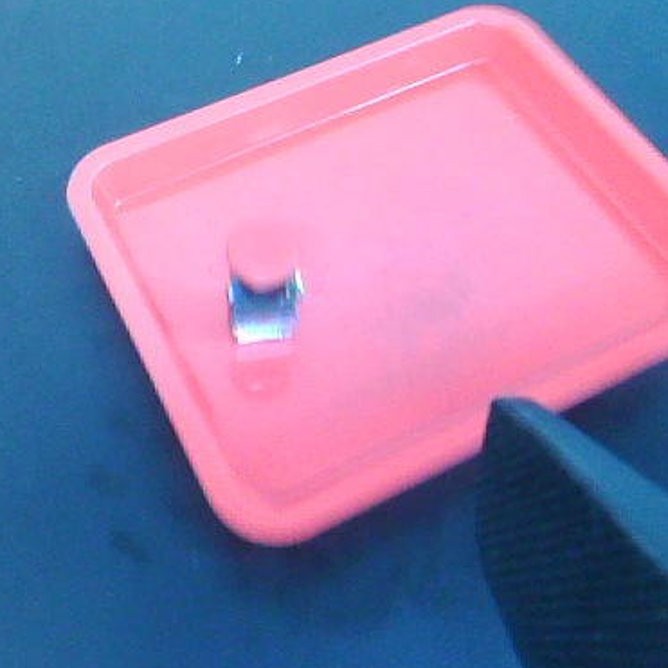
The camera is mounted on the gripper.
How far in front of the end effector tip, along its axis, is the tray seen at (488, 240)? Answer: 393 mm from the fingertips.
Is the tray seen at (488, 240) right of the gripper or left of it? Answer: For the tray seen at (488, 240), it's right.
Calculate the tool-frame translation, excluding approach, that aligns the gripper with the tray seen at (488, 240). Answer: It's 166 mm to the right and 126 mm down in the gripper's frame.
